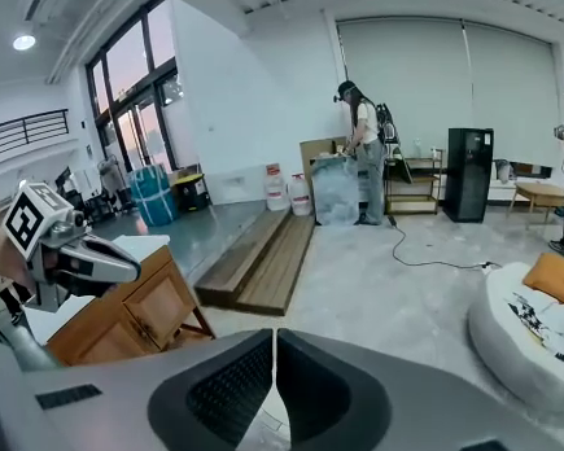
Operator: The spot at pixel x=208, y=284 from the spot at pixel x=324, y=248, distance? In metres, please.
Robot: 1.16
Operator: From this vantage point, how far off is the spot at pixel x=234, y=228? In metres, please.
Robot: 2.15
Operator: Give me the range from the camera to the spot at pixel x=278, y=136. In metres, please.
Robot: 2.68
